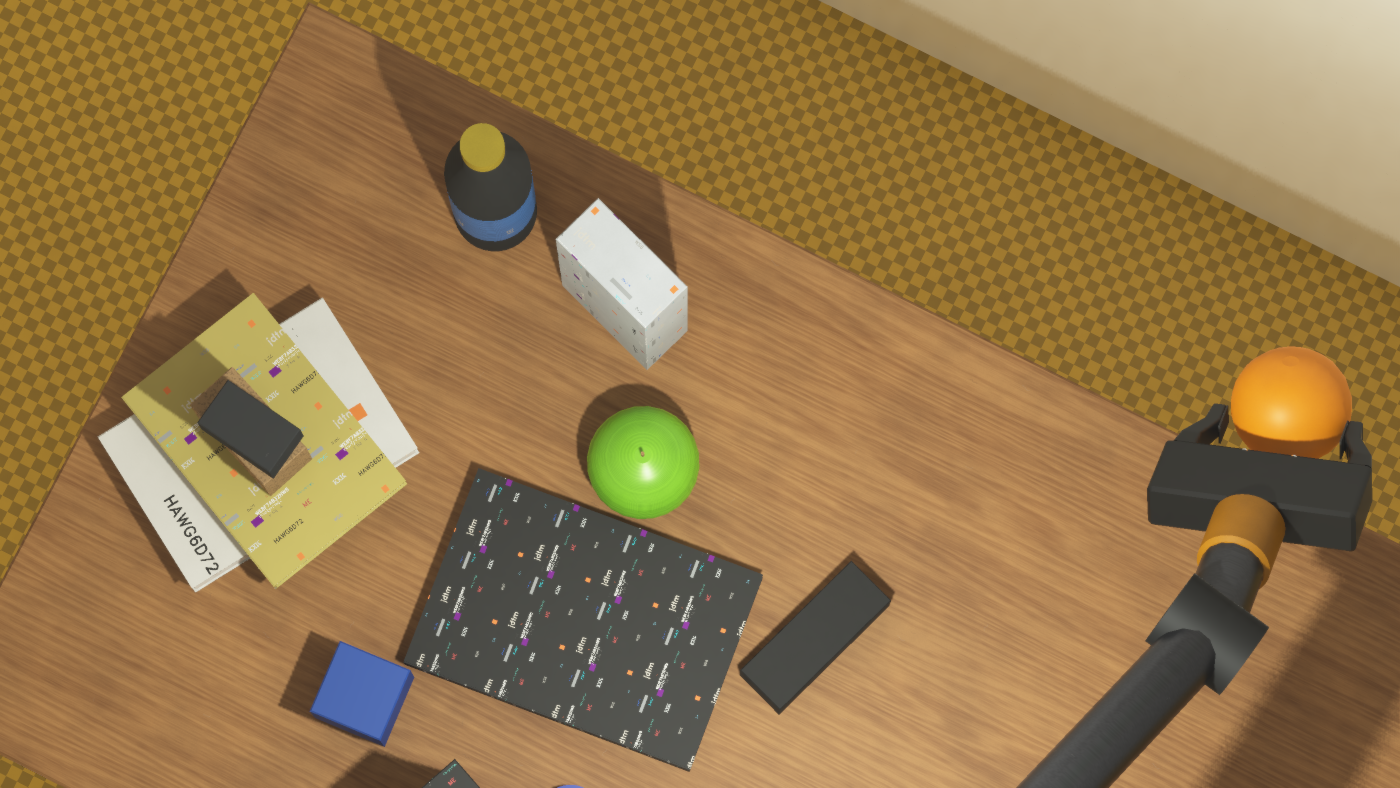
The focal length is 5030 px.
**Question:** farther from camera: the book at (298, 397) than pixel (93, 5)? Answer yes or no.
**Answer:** no

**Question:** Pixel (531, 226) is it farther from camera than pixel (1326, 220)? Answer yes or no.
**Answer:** no

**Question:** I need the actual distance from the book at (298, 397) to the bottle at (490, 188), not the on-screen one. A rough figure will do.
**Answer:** about 0.2 metres

